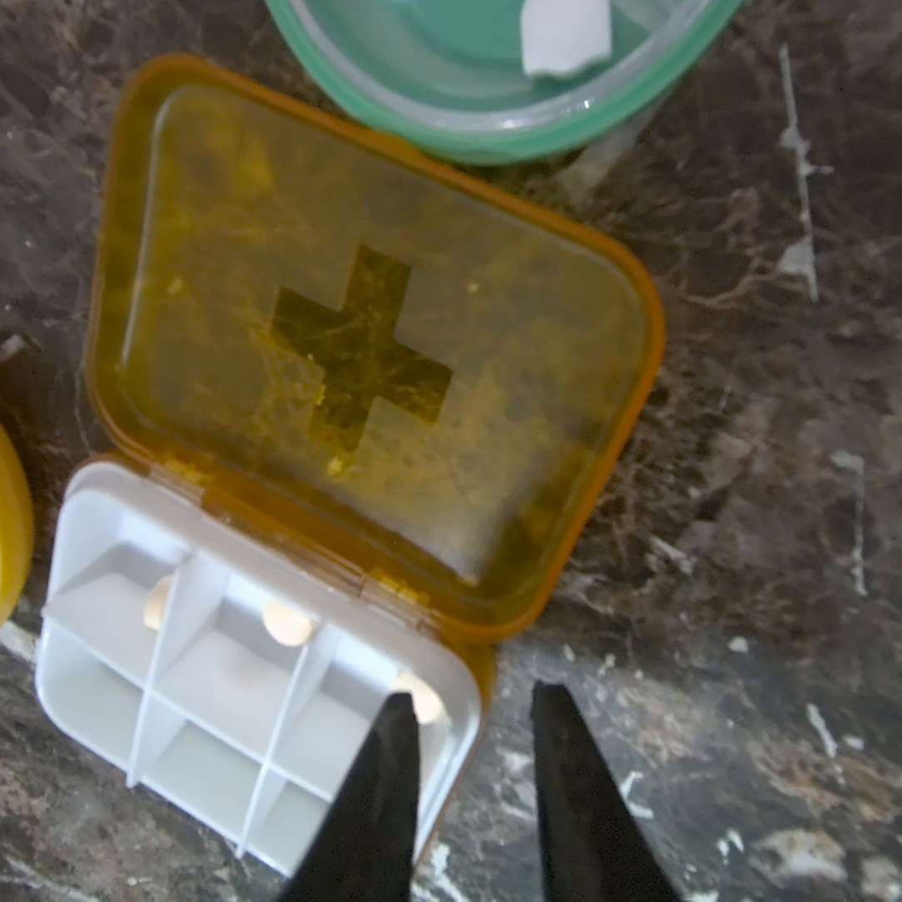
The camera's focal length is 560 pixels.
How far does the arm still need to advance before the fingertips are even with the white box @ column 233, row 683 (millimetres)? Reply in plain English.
Projected onto the approach axis, the distance from the fingertips to the white box @ column 233, row 683 comes to 16 millimetres.

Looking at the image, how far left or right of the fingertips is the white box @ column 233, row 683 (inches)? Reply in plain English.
Lining my fingers up with the white box @ column 233, row 683 takes a sideways move of 2.0 inches left.

